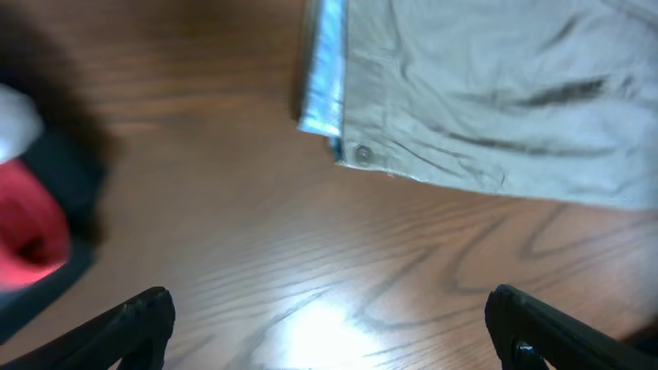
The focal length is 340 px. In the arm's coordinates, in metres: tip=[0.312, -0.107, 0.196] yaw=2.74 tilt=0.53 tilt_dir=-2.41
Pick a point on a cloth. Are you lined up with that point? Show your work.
Cloth: at (501, 87)
Where the gripper would land: (273, 226)
Gap right in the image: about 0.230 m
Gap up in the image: about 0.141 m
Image right, in the arm's axes = (cos(yaw), sin(yaw)) = (cos(2.74), sin(2.74)) = (-0.920, 0.391)
Image up, in the arm's axes = (-sin(yaw), cos(yaw)) = (-0.391, -0.920)
Move = gap right * image right + gap up * image up = 0.230 * (-0.920, 0.391) + 0.141 * (-0.391, -0.920) = (-0.267, -0.040) m
Target = tip + move = (0.312, -0.107) + (-0.267, -0.040) = (0.045, -0.147) m
Distance to move = sqrt((-0.267)^2 + (-0.040)^2) = 0.270 m
Lined up (within 0.02 m)? 0.270 >= 0.02, so no
